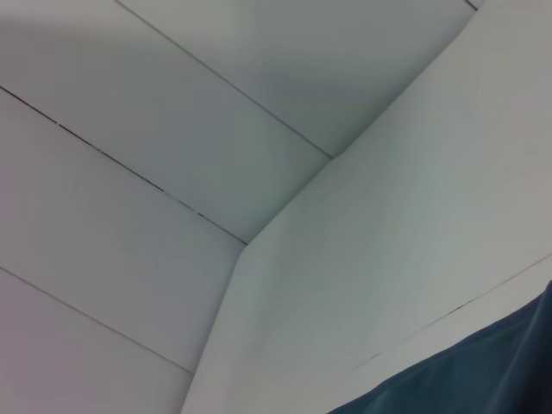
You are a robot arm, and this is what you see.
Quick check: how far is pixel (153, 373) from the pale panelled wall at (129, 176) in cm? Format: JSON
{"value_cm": 44.6}

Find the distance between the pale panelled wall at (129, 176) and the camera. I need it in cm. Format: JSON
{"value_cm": 120.8}

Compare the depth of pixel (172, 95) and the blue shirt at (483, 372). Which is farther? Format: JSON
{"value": "pixel (172, 95)"}

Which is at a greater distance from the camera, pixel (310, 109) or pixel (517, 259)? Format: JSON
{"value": "pixel (310, 109)"}

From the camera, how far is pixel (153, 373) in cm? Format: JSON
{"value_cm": 104.2}

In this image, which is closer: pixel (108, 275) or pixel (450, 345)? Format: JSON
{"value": "pixel (450, 345)"}

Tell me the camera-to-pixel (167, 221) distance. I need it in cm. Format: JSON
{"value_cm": 122.5}

